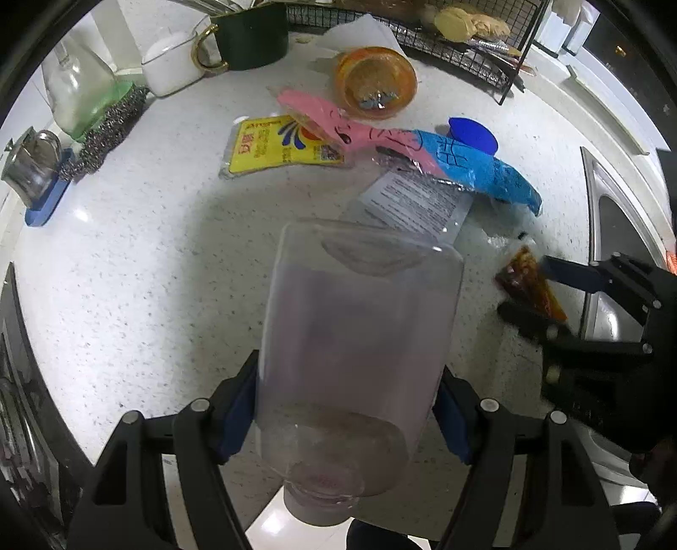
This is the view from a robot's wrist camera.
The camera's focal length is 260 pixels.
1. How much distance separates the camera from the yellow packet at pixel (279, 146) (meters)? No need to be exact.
0.16 m
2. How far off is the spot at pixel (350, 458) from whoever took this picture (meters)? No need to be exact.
0.08 m
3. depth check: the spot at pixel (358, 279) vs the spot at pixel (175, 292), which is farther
The spot at pixel (175, 292)
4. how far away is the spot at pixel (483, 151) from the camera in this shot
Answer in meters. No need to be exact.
0.15 m
